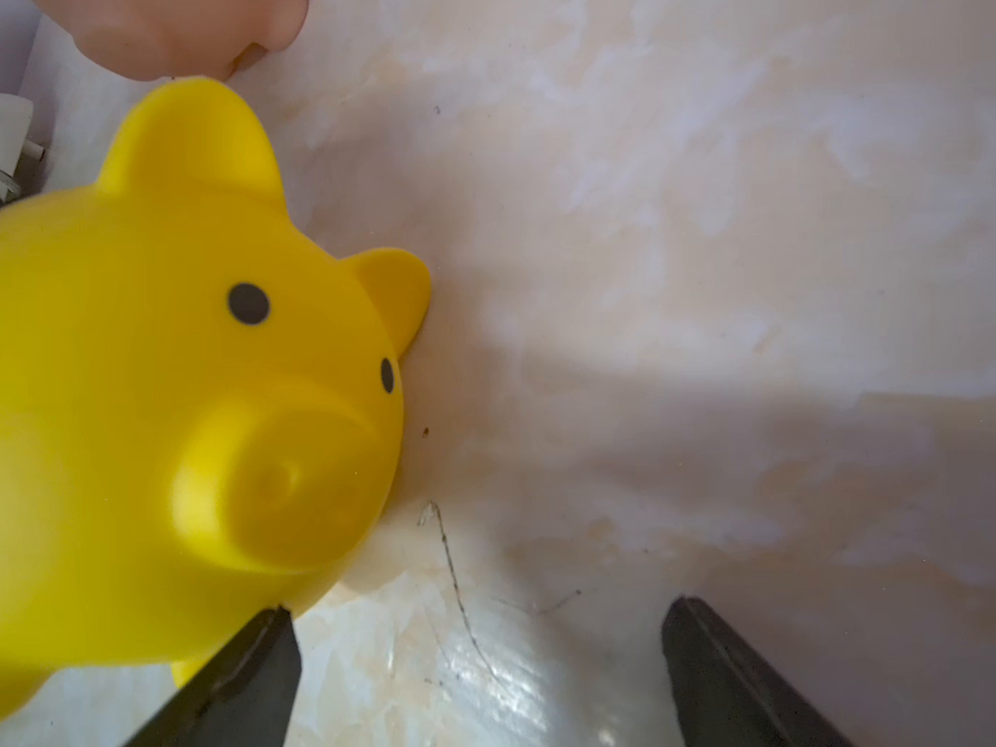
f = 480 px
(1) how much to nudge the hand left or right for the peach piggy bank at pixel (x=160, y=9)
Solution: Best guess: 12.0 centimetres left.
(2) Teleop check — nudging the hand 24 centimetres forward, would it still be short of the peach piggy bank at pixel (x=160, y=9)?
Solution: no
